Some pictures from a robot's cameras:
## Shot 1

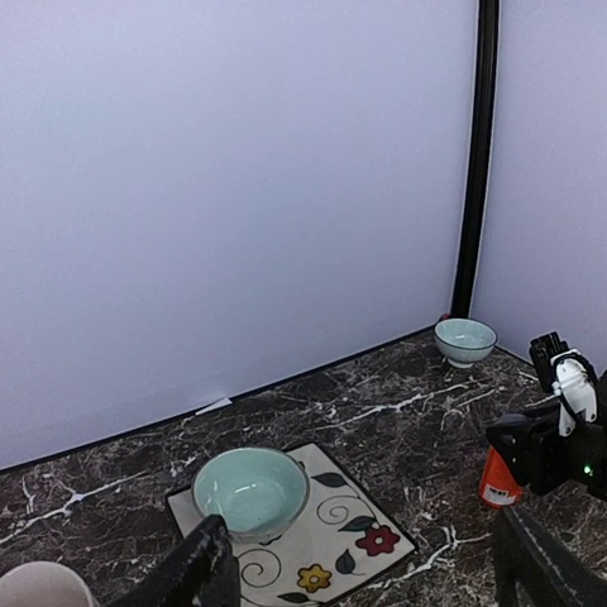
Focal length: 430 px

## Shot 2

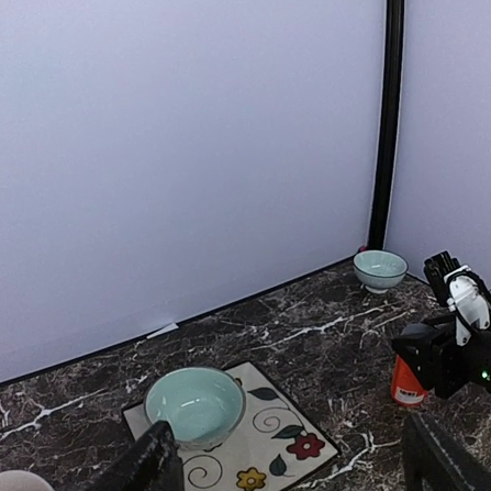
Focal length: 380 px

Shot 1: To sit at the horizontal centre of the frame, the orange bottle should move left.
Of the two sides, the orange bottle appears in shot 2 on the right.
